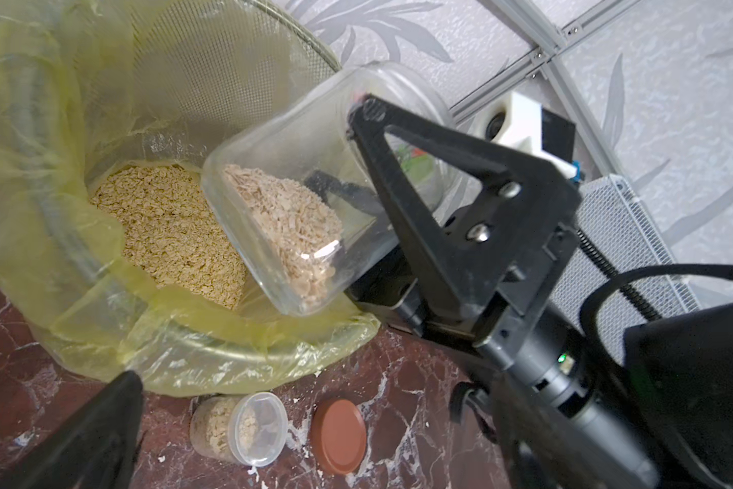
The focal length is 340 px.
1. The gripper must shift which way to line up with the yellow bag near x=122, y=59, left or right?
Left
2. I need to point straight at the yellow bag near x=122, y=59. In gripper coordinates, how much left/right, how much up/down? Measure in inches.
Left: 5.8 in / up: 2.2 in
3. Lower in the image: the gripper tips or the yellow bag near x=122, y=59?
The gripper tips
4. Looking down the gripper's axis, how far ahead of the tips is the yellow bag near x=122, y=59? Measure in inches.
8.2 in
